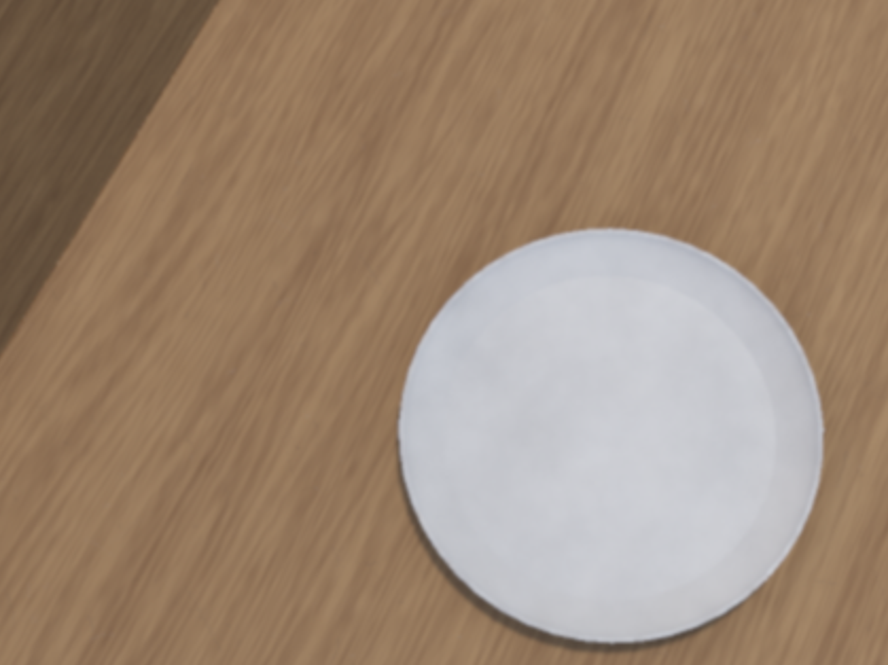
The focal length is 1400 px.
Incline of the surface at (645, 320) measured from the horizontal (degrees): 0 deg
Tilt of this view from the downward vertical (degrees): 18 deg
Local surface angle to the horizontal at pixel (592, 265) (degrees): 27 deg
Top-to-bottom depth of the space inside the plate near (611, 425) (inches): 0.5 inches
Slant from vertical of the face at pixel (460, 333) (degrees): 61 deg
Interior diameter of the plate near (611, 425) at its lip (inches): 7.2 inches
